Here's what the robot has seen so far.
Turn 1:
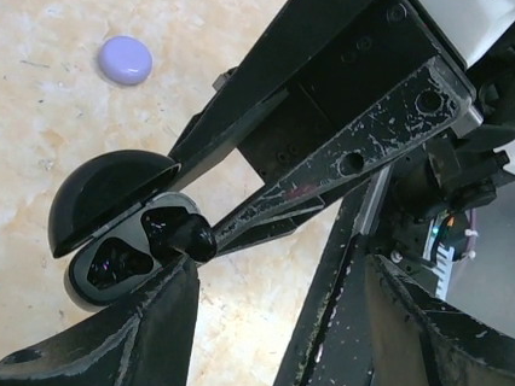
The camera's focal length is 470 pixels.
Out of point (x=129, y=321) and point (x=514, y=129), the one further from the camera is point (x=514, y=129).
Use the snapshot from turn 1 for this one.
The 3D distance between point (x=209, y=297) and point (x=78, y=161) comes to 16.7 cm.
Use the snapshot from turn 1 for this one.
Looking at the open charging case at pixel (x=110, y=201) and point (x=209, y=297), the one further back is point (x=209, y=297).
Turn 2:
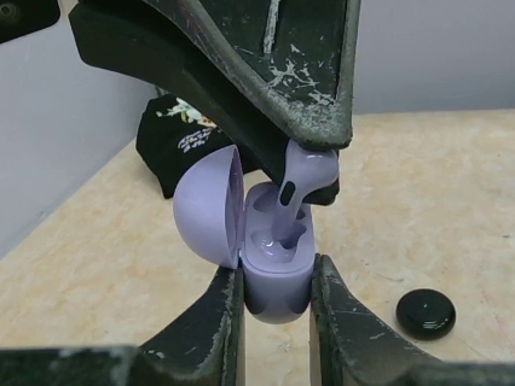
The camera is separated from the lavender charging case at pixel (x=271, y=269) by 12.1 cm.
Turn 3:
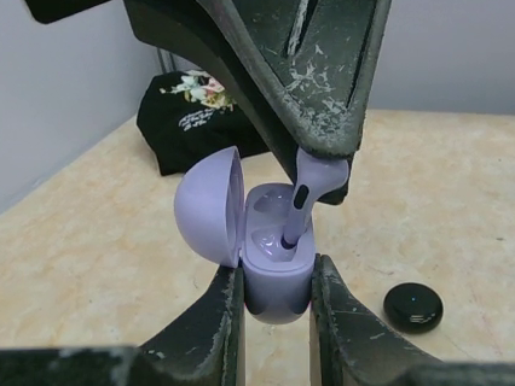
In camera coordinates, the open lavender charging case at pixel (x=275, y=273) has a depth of 12.1 cm.
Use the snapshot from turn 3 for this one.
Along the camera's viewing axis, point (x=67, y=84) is 74.2 cm out.
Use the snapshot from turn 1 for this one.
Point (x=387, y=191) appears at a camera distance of 54.8 cm.
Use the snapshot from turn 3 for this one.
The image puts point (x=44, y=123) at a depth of 71.4 cm.
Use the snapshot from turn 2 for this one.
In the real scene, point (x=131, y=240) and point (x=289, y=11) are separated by 51.1 cm, point to point.
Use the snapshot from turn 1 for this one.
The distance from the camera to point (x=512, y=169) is 42.9 cm.
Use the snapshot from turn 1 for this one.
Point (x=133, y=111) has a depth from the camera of 46.5 cm.
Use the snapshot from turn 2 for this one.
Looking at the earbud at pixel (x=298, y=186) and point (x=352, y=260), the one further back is point (x=352, y=260).
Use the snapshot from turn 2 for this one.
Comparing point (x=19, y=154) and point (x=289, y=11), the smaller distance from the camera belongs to point (x=289, y=11).
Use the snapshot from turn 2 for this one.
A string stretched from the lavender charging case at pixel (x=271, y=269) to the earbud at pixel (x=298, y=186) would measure 2.3 cm.
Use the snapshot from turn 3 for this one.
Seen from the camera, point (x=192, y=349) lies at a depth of 7.9 cm.
